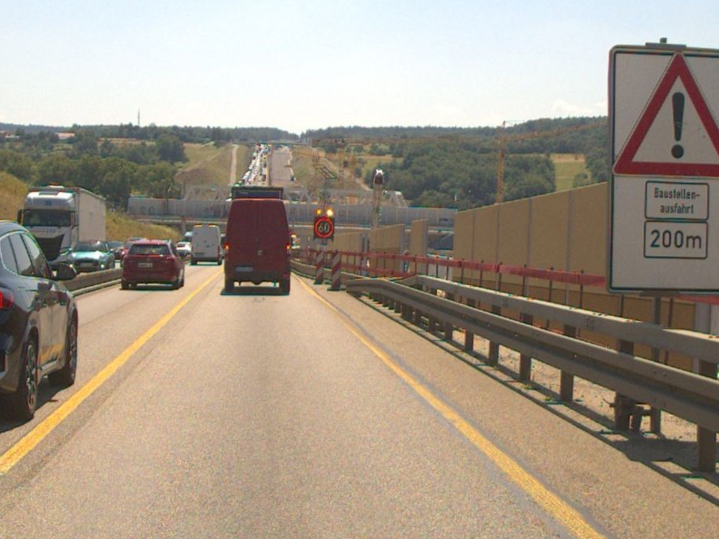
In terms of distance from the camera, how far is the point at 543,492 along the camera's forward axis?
8271 millimetres

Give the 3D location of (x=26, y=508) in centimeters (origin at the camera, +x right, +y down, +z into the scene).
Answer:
(-187, 128, 729)

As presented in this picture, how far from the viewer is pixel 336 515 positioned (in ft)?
24.0

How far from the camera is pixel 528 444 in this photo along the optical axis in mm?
10148

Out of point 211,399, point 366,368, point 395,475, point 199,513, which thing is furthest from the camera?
point 366,368

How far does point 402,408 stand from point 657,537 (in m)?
5.36

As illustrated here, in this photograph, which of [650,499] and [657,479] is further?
[657,479]

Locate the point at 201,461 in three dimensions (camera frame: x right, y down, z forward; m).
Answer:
(-1.09, 1.26, 9.02)

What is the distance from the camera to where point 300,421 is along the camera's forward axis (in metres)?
11.1

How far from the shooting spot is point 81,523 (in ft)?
22.9

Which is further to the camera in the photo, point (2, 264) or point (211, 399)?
point (211, 399)

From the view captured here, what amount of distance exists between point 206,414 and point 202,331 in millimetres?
10481

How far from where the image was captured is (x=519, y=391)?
13835 mm

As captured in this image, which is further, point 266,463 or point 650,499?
point 266,463

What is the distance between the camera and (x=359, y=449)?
978 cm

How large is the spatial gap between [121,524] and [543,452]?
375 centimetres

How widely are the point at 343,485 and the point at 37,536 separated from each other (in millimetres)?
2172

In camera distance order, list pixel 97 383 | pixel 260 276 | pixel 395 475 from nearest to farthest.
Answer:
pixel 395 475, pixel 97 383, pixel 260 276

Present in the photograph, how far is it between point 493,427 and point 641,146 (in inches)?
103

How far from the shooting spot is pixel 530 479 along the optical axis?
28.4 feet

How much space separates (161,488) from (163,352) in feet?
32.0

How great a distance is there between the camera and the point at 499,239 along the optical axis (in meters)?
43.9

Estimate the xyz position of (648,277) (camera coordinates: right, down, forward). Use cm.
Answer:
(246, 6, 1128)
